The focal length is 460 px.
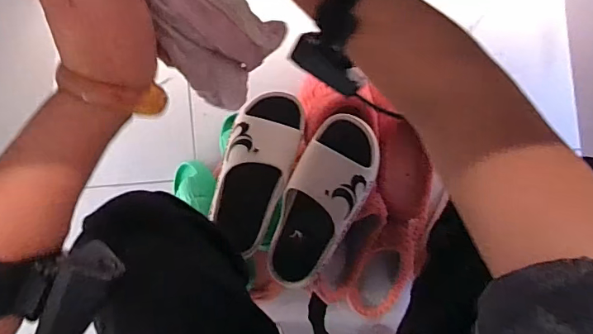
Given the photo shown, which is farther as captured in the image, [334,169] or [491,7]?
[491,7]

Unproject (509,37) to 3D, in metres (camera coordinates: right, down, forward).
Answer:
(0.395, -0.239, 0.859)

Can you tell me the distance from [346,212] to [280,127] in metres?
0.16

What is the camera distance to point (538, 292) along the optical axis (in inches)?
8.26

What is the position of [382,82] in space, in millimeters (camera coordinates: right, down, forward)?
(67, -66, 361)

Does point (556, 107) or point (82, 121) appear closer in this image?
point (82, 121)

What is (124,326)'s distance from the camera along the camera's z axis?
1.263 feet

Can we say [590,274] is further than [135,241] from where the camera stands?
No

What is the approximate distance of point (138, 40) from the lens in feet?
0.78

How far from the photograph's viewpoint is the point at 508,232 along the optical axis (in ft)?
0.88

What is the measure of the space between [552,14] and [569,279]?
0.72m

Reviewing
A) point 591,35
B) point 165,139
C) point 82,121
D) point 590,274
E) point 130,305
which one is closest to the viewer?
point 590,274

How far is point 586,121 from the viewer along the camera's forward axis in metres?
0.66

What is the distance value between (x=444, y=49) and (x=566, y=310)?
0.20m

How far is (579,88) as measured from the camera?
2.165 ft

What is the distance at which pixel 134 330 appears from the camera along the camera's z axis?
386 millimetres

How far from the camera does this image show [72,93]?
251 mm

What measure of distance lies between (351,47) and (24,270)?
0.27 m

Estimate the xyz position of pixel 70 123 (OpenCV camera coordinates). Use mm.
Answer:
(-122, -23, 250)

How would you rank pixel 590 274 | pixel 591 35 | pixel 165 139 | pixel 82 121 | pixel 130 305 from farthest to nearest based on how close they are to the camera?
pixel 165 139 → pixel 591 35 → pixel 130 305 → pixel 82 121 → pixel 590 274

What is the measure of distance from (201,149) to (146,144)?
9.3 cm

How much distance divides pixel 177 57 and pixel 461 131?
192 mm

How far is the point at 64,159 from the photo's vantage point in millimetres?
252
